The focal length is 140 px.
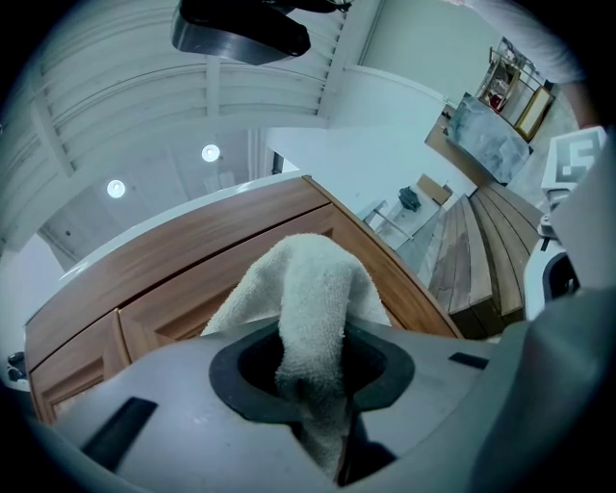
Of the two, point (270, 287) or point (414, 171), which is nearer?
point (270, 287)

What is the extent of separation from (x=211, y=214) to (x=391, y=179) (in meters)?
2.696

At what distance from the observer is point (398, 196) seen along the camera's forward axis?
192.0cm

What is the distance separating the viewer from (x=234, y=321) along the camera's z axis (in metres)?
0.092

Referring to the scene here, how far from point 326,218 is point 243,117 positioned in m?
2.582

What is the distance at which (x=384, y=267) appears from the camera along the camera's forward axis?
165 millimetres

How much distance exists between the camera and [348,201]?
3.015 m

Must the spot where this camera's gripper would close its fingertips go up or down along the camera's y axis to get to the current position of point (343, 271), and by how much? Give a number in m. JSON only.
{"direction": "up", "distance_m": 0.036}

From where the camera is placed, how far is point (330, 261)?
0.320ft

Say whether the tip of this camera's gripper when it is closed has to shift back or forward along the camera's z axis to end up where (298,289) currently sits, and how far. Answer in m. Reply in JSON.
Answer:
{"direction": "back", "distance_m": 0.024}

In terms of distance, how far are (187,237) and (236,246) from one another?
0.201ft

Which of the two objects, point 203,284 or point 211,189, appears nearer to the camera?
point 203,284

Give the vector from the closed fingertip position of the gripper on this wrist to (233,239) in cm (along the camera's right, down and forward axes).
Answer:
(-8.9, -6.1, 4.0)

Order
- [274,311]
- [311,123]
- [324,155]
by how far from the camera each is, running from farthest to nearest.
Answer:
[324,155]
[311,123]
[274,311]

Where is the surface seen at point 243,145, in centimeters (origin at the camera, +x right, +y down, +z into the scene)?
(-194.2, -301.2, 365.9)

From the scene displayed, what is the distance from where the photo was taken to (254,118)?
69.33 inches

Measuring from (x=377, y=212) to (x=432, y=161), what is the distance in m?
1.124

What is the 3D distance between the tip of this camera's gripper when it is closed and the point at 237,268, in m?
0.086

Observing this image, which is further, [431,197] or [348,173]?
[348,173]

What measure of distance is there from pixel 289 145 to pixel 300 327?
4.438 metres

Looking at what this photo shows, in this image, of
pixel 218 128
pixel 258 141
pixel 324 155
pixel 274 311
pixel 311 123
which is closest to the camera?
pixel 274 311

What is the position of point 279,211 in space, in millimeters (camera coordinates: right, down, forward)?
(-37, -46, 189)

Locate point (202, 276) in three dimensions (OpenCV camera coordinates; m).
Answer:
(-0.100, 0.029, 0.119)

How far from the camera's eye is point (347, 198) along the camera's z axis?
118.33 inches

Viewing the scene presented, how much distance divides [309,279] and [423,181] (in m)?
2.535

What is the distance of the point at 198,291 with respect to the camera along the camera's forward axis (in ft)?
0.366

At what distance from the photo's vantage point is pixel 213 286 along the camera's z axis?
0.387 feet
